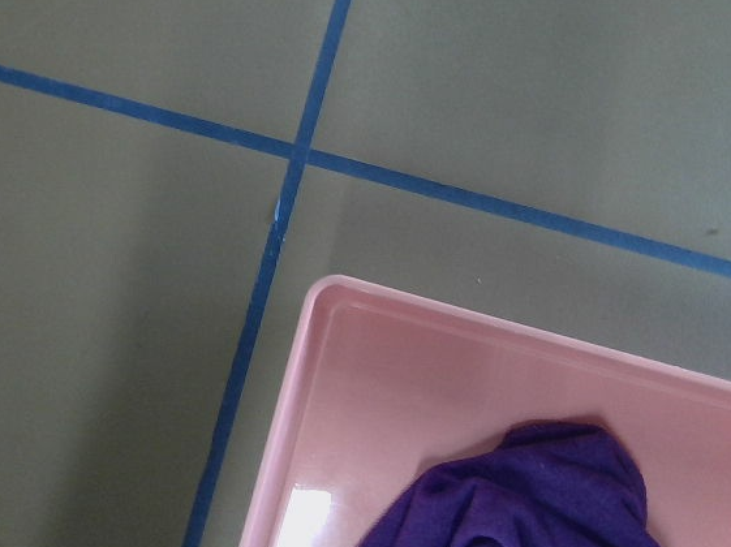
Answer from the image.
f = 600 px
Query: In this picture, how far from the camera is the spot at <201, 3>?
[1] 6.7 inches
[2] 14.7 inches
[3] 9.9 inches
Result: 2
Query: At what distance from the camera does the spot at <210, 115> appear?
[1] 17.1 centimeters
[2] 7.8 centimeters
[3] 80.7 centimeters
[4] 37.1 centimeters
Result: 4
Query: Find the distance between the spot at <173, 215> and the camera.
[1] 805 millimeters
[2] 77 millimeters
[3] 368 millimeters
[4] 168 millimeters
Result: 3
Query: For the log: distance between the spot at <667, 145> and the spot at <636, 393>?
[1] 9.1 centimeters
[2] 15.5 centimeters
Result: 2
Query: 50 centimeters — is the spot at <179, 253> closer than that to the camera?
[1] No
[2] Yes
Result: 2
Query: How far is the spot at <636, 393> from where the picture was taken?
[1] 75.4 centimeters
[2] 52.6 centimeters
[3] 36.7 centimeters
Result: 3
